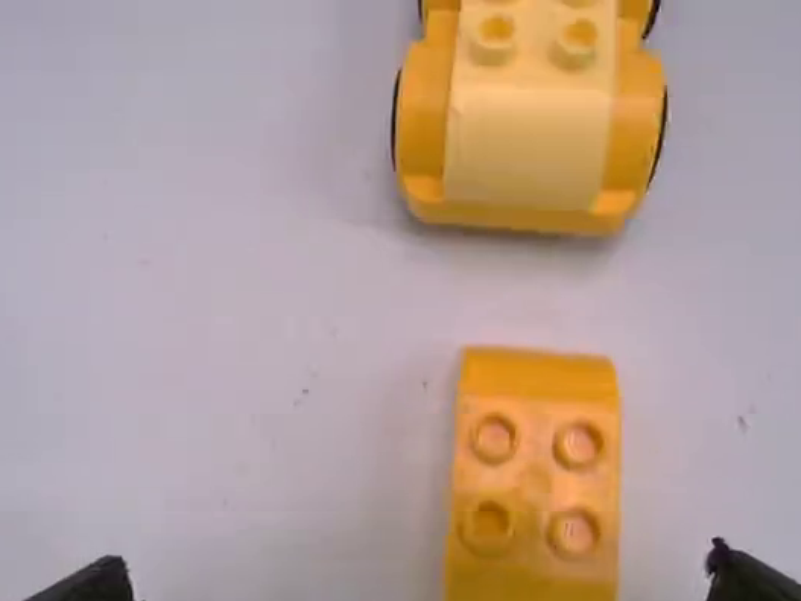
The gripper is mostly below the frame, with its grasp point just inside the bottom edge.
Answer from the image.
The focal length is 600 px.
- Give the along-axis distance from the fingertip plane to the yellow block. Roughly is fine. Don't use digits.
- Two centimetres
- Quick one: lateral offset from the jaws to the yellow block? Roughly is fine. Don't use digits.
- Right two centimetres
